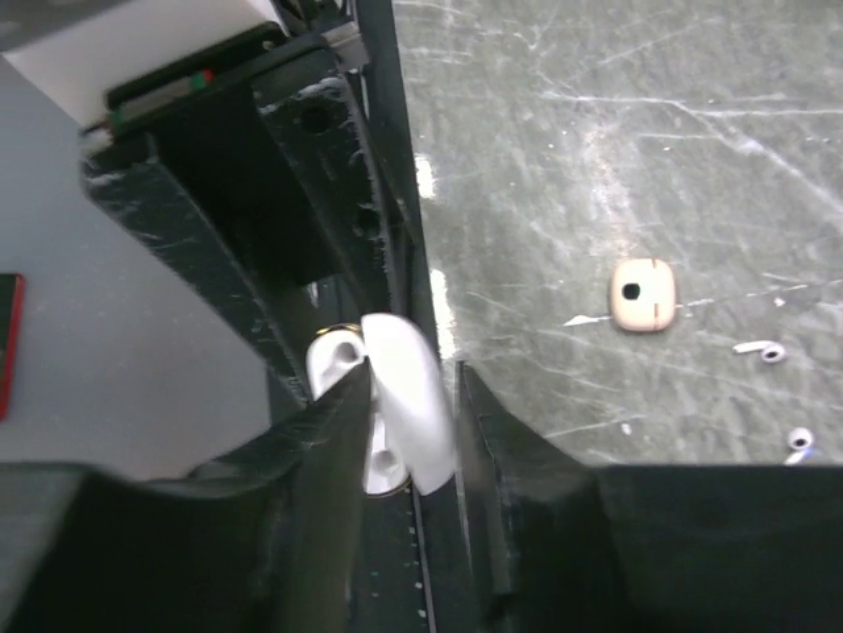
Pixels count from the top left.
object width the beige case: 4.5 centimetres
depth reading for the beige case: 37.3 centimetres
